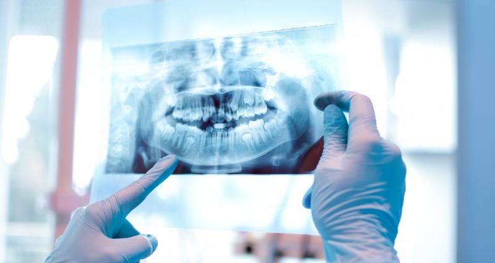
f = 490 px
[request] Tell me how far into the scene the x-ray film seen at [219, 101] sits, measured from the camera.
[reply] Roughly 48 cm
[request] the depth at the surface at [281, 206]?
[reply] Roughly 46 cm
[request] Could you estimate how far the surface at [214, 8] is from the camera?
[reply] Roughly 50 cm
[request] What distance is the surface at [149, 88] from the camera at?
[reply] Roughly 51 cm
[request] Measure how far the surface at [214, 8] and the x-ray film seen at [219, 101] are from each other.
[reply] Roughly 10 cm
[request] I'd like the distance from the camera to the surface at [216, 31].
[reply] Roughly 49 cm
